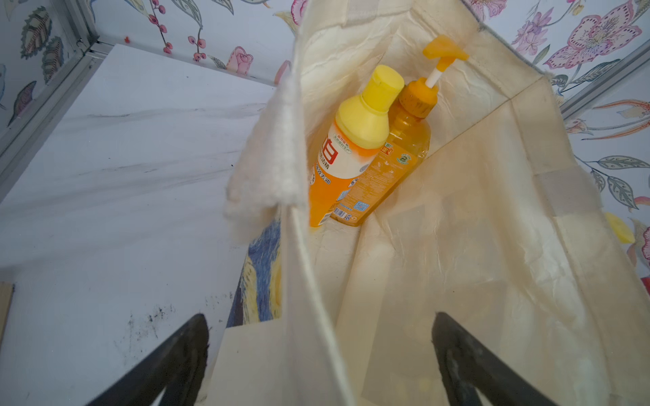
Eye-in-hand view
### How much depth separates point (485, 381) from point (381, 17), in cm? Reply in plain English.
It's 11.2 cm farther away.

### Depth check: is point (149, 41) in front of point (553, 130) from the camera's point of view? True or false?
false

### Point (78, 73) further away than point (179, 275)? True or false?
true

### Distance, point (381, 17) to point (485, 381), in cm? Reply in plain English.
21.4 cm

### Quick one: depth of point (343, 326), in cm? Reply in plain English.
I'd estimate 28.1 cm.

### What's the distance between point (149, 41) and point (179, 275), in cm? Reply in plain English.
I'd say 45.1 cm.

